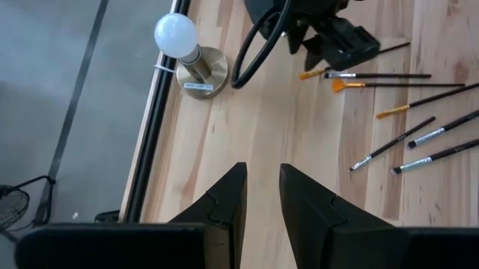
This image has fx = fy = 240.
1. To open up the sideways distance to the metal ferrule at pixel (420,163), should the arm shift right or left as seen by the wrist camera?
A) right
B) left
B)
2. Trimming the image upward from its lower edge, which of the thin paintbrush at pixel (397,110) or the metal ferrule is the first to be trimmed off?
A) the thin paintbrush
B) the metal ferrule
B)
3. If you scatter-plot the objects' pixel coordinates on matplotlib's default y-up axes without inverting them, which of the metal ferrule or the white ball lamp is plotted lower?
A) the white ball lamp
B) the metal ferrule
A)
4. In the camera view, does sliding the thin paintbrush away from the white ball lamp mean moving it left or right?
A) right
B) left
A)
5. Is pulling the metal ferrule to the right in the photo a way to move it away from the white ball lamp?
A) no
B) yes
B)
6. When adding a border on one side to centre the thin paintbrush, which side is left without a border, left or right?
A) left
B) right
A)
